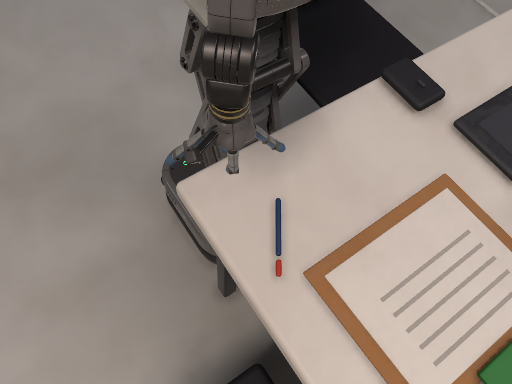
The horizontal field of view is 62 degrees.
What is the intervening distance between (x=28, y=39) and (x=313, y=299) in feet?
6.549

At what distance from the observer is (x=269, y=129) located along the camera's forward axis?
1.297 m

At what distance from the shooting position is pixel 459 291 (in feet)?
2.743

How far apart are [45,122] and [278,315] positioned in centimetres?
152.4

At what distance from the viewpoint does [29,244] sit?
1.592 meters

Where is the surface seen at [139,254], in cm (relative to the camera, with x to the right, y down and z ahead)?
(-43.9, 23.5, 160.4)

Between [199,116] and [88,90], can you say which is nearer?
[199,116]

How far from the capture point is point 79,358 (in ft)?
4.656

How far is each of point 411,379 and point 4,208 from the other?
5.133ft

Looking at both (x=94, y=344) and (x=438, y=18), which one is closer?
(x=94, y=344)

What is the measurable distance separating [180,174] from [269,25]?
72.5 cm

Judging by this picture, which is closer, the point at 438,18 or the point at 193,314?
the point at 193,314

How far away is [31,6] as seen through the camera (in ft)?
7.182

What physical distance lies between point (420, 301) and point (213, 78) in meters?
0.589

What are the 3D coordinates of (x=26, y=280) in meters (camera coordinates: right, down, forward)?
(-0.824, 0.318, 1.529)

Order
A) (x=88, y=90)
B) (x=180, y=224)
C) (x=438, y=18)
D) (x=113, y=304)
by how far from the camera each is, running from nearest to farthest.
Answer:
(x=113, y=304) < (x=180, y=224) < (x=88, y=90) < (x=438, y=18)

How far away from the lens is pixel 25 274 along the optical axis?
1.539m

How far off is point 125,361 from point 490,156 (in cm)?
125.5

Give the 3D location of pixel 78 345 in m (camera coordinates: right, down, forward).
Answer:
(-0.599, 0.518, 1.438)

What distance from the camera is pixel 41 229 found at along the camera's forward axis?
1.623m

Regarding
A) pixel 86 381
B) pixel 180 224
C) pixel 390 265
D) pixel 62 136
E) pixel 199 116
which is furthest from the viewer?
pixel 62 136

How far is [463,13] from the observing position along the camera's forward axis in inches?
94.57

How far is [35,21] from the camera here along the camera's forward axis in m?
2.141
